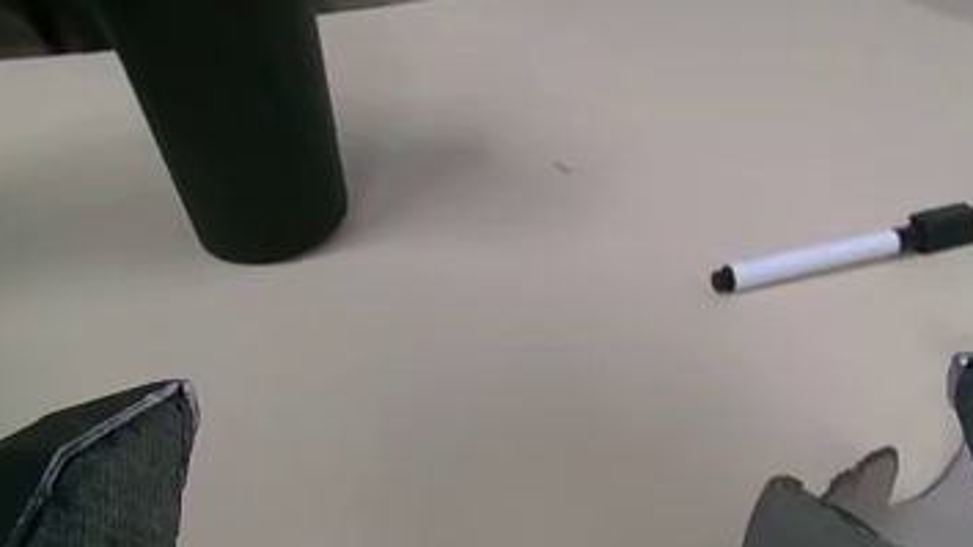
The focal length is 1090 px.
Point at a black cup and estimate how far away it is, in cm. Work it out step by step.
Position in the image: (278, 188)
Endpoints: (135, 91), (323, 65)
Apparent span = √((323 - 135)² + (91 - 65)²) = 190 px
True span ≈ 6.3 cm
Distance = focal length × true span / apparent span = 1090 × 6.3 / 190 = 36.1 cm
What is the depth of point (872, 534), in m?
0.200
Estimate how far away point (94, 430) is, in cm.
8.3
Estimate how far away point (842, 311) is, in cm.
35.1
